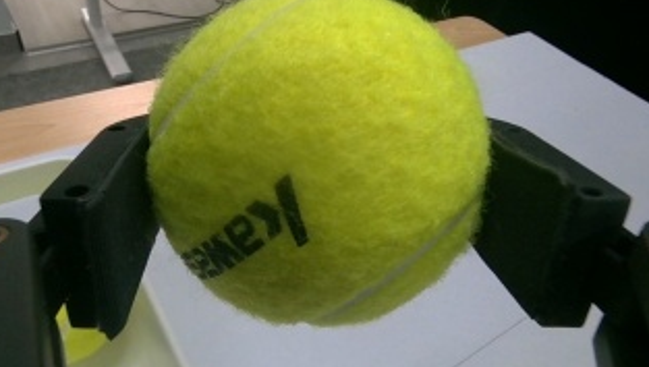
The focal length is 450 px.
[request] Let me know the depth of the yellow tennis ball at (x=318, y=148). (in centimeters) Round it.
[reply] 8 centimetres
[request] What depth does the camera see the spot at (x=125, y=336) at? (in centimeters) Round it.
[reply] 27 centimetres
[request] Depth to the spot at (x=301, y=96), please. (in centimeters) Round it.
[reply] 7 centimetres
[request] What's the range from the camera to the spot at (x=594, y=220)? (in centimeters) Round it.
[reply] 8 centimetres
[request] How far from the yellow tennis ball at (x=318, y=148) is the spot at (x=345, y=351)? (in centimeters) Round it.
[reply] 24 centimetres
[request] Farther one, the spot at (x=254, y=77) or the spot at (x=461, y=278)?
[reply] The spot at (x=461, y=278)
